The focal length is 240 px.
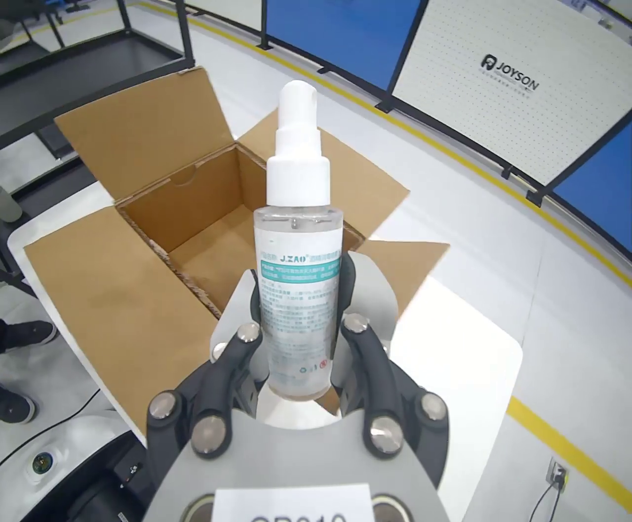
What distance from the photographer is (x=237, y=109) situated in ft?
5.723

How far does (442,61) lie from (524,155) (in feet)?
3.254

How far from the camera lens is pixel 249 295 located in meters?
0.105

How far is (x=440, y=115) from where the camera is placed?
6.448 ft

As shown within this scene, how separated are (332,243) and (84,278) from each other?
12.65 inches

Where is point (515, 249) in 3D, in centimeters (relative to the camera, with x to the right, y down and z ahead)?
(141.8, -7.6, 152.5)

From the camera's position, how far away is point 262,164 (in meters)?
0.422

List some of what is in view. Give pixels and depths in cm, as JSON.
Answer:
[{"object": "spray bottle", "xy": [297, 238], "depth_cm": 9.2}]

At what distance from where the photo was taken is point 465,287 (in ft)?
4.285

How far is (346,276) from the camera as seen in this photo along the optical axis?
0.340 ft

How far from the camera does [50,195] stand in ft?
2.317

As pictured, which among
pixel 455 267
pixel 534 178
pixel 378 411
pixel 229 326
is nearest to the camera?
pixel 378 411

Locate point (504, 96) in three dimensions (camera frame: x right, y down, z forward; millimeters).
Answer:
(1481, -1233, 1603)

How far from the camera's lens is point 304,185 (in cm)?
9.4

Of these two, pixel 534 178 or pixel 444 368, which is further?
pixel 534 178

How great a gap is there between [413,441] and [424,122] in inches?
104.14

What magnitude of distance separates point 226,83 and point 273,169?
2.409 meters

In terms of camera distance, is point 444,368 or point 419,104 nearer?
point 444,368
